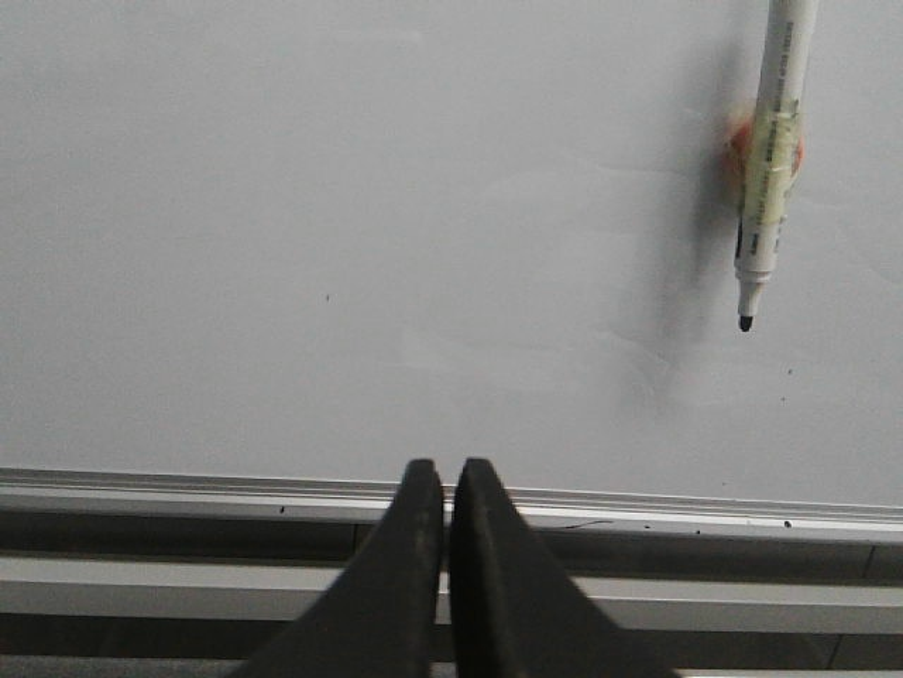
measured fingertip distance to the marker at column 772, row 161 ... 198 mm
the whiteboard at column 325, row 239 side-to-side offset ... left 46 mm
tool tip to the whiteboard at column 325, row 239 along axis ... 163 mm
